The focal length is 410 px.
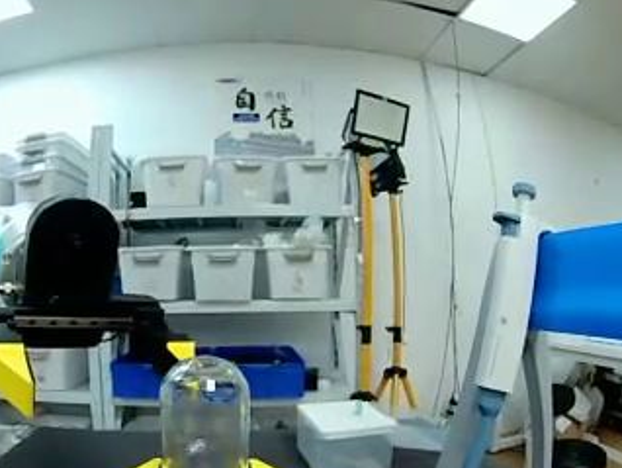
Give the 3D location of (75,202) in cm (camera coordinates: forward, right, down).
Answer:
(24.5, -15.5, -2.6)

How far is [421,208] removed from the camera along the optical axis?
2.58 meters

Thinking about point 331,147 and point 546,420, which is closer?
point 546,420

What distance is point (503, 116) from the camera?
2.92 metres

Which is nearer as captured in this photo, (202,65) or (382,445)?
(382,445)

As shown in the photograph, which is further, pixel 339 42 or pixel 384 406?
pixel 339 42

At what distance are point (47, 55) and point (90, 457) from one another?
2731 millimetres

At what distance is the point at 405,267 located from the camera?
248.7 cm

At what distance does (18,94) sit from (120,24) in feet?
2.85

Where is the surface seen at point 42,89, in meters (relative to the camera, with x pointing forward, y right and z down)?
(2.222, -1.688, -1.069)

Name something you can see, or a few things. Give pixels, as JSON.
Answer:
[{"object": "clear test tube", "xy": [204, 416]}]

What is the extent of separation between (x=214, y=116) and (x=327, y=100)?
72.3cm

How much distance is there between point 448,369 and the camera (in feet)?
8.04

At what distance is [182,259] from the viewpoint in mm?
1732

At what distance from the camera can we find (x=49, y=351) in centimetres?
151.9

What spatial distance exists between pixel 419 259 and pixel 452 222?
1.213 ft

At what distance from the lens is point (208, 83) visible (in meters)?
2.44

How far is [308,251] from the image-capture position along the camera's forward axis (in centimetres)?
175.6
